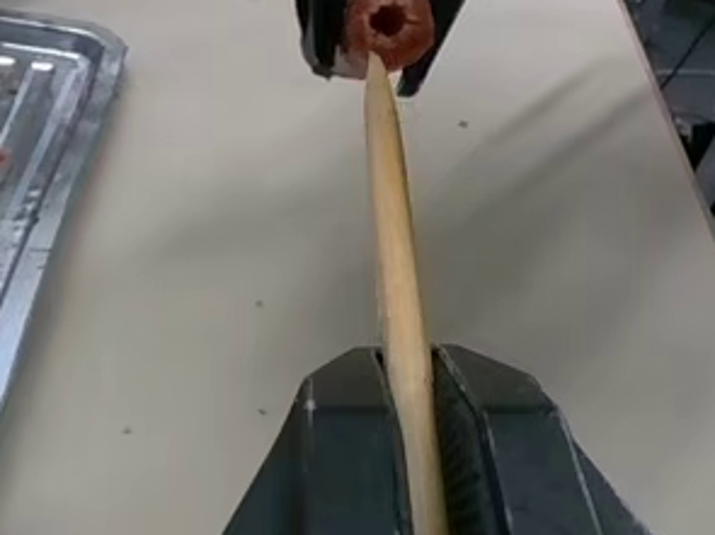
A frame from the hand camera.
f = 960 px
Relative to the camera, point (294, 436) sits at a depth of 7.6 cm.
Relative to the camera, point (376, 470) sits at a depth of 7.1 cm.
Relative to the camera, point (153, 250) sits at a depth of 26.2 cm.
Relative to the camera, point (515, 194) sits at a depth of 32.5 cm.
Relative to the camera, point (696, 274) sits at a depth of 31.2 cm.
Relative to the camera, point (682, 308) sits at a depth of 29.5 cm.
Point (15, 422) has a depth from the camera of 20.3 cm.
The straight-line distance between point (515, 194) and point (153, 250) is 12.7 cm.
